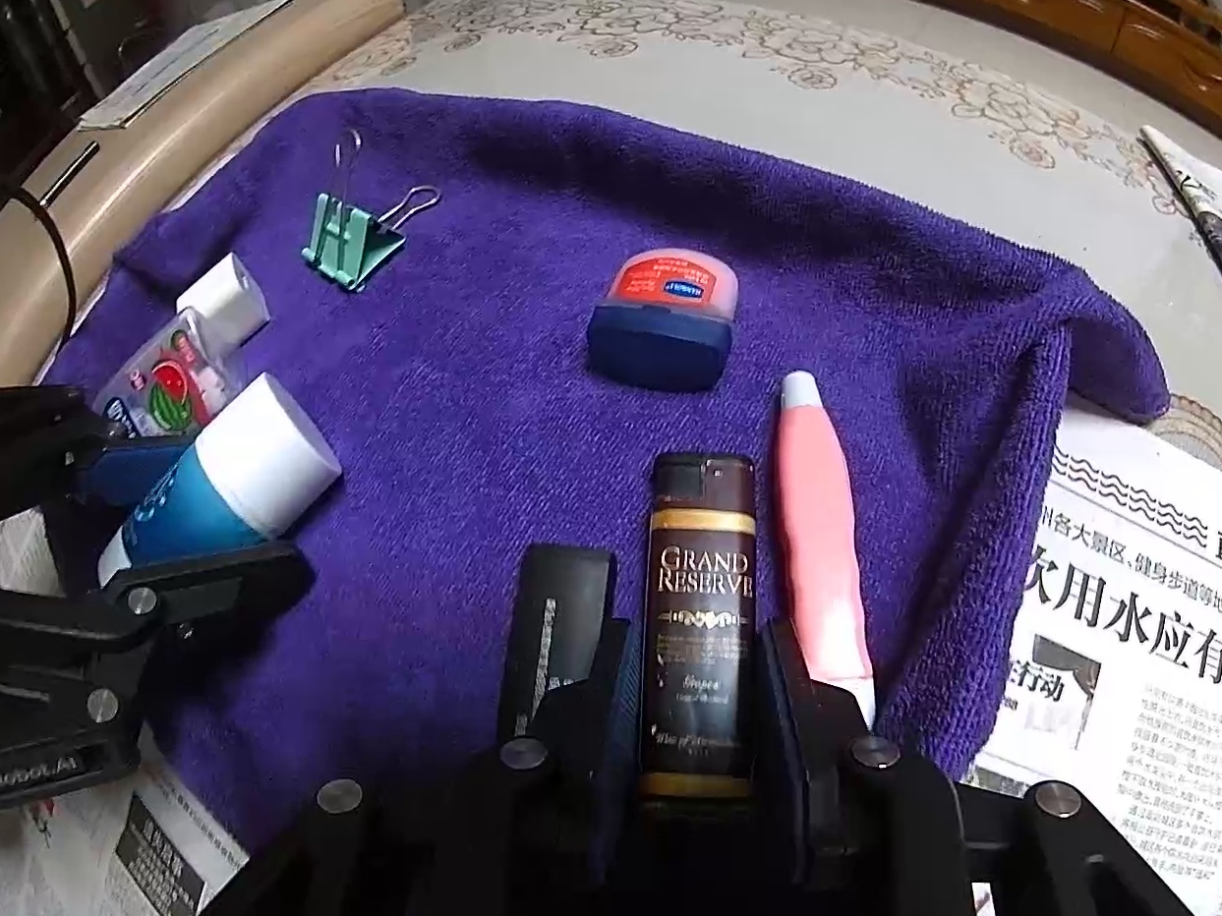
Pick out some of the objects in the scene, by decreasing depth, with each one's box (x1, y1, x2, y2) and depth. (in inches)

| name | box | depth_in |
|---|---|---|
| green binder clip | [302, 129, 440, 293] | 6.8 |
| clear bottle white cap | [176, 254, 269, 353] | 6.2 |
| purple towel | [54, 89, 1168, 847] | 6.1 |
| red and blue container | [587, 248, 738, 392] | 5.5 |
| pink utility knife | [775, 372, 875, 727] | 5.0 |

